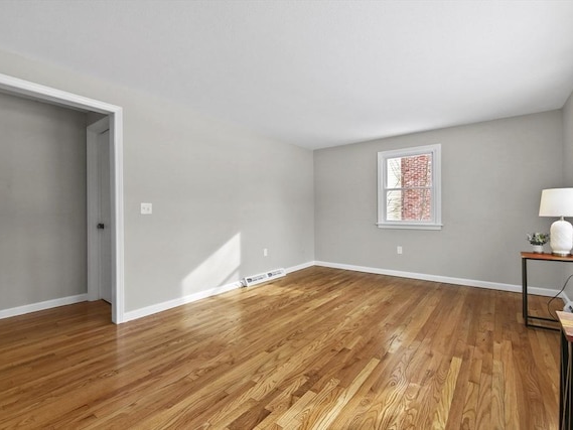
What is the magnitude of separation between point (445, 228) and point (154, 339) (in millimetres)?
4130

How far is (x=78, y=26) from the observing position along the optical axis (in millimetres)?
1959

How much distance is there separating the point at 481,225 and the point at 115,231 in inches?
182

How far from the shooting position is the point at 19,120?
3197 millimetres

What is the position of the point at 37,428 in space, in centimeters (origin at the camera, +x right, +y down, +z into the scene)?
(-127, 109, 147)

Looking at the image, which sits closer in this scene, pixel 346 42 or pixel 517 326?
pixel 346 42

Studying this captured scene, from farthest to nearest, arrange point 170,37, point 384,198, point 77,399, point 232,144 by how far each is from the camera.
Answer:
point 384,198 > point 232,144 > point 170,37 > point 77,399

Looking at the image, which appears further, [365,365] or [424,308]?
[424,308]

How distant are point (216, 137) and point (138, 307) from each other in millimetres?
2284

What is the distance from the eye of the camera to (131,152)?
3.00 metres

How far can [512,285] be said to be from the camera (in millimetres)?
3952

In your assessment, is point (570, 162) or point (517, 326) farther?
point (570, 162)

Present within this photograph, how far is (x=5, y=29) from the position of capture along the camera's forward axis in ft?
6.50

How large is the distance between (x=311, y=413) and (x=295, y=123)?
11.5 feet

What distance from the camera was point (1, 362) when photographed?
212 centimetres

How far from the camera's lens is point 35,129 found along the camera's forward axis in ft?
10.9

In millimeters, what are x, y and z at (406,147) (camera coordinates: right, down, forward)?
(1931, -1093, 4762)

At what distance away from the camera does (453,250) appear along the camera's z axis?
4382 mm

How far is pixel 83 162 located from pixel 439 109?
4546 mm

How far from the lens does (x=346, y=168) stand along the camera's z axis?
5421 mm

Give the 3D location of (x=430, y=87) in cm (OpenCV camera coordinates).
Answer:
(145, -129, 297)

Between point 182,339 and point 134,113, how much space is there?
231cm

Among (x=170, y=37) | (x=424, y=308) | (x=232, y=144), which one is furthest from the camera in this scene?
(x=232, y=144)
